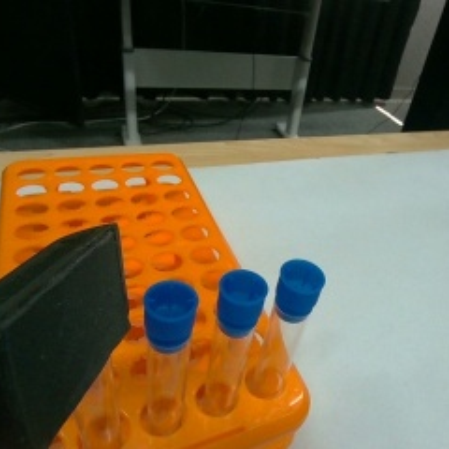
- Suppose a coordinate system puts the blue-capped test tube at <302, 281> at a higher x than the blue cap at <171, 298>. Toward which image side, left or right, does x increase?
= right
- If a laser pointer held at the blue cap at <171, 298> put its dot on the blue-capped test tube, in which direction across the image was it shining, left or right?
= right
